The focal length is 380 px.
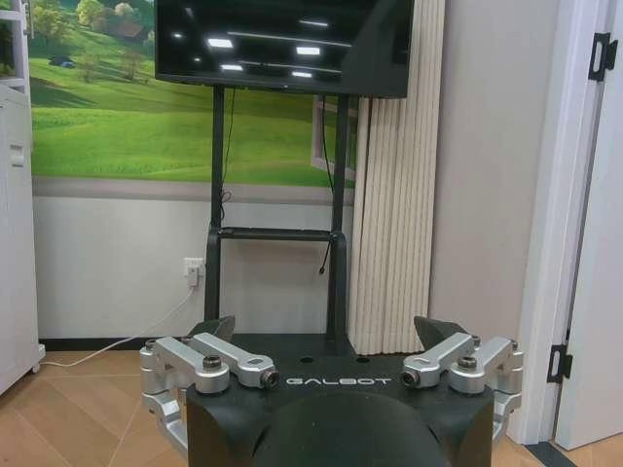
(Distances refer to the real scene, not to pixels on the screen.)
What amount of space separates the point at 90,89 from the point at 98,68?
0.094m

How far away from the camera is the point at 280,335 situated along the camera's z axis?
1768mm

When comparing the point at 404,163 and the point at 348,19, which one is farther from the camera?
the point at 404,163

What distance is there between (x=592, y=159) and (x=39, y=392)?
1.977 m

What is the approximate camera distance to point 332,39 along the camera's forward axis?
1.443 m

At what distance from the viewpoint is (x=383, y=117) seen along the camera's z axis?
162.7 cm

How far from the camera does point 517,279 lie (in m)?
1.248

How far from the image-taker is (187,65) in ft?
4.538

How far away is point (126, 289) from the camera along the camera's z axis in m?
1.690

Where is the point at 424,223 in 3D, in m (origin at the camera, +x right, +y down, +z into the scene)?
(0.531, -0.065, 1.722)

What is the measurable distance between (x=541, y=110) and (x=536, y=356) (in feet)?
2.484

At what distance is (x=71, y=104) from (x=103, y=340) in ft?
3.340

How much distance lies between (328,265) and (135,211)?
0.900 m

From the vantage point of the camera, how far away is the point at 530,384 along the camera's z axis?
3.696 ft

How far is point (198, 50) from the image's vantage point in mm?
1380

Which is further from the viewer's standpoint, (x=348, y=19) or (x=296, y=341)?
(x=296, y=341)

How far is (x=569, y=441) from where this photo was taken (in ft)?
3.849

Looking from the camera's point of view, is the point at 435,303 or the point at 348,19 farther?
the point at 435,303

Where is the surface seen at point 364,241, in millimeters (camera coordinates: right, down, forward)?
(253, 19, 1694)

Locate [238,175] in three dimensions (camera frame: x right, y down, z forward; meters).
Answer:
(-0.305, -0.277, 1.701)

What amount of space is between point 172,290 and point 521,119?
1532 mm
